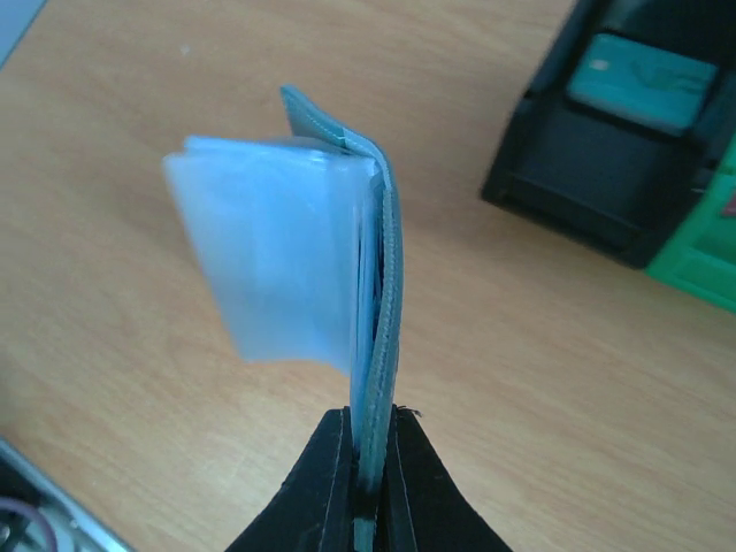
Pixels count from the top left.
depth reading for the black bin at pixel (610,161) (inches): 13
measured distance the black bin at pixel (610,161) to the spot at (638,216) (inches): 2
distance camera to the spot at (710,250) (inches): 12
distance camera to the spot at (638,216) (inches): 13
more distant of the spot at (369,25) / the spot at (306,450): spot at (369,25)
